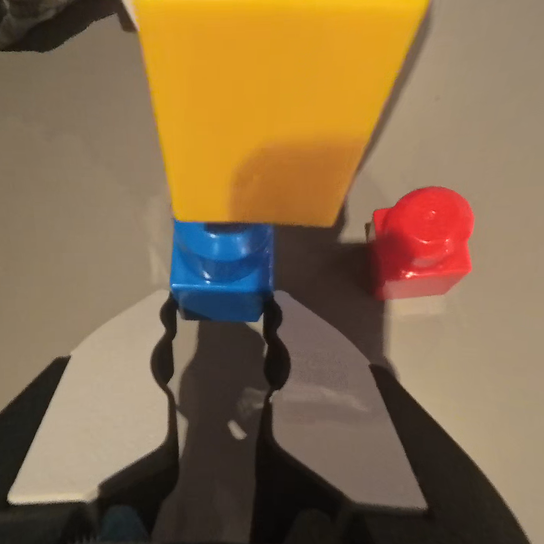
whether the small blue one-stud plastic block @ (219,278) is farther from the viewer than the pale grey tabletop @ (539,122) no
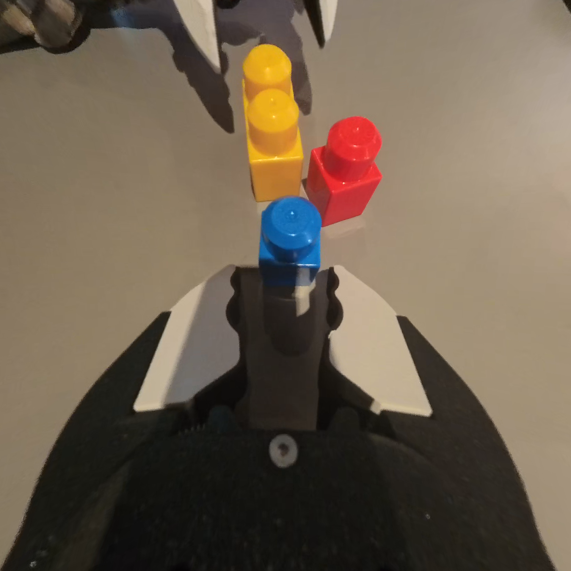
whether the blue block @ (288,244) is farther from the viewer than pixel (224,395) yes
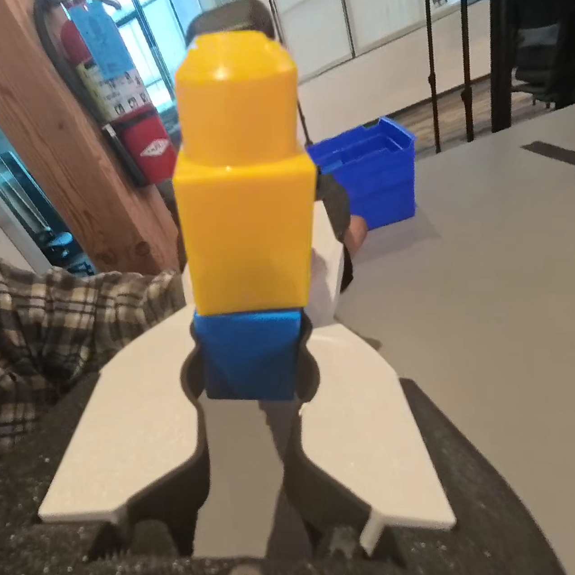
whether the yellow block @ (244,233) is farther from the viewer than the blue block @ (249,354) no
